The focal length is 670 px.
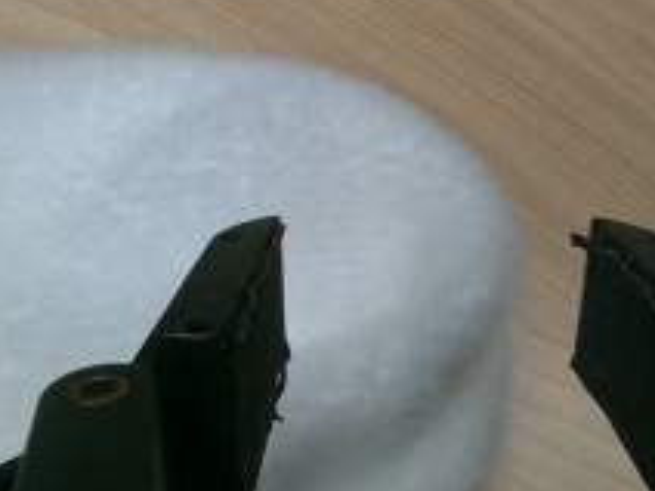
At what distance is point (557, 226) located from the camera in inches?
7.38

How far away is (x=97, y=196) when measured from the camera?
0.581 ft

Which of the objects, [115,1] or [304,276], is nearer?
[304,276]

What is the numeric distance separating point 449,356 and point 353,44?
0.099 metres

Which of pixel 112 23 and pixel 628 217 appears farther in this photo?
pixel 112 23

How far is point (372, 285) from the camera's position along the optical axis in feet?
0.562

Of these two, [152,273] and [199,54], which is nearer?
[152,273]

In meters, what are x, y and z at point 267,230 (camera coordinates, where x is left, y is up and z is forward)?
(0.009, 0.002, 0.100)

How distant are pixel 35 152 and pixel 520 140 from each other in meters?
0.134

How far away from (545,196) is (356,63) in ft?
0.226

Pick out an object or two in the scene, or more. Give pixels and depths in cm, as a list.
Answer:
- hat [35,208]: 17.8 cm

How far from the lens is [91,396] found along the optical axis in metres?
0.069

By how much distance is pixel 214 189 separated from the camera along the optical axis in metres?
0.175

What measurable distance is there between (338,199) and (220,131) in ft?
0.116

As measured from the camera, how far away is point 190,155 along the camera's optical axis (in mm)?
176

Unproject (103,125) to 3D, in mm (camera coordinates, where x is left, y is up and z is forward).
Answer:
(58, 32, 179)

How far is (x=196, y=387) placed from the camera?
72 millimetres

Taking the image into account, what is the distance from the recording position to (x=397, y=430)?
0.165 metres
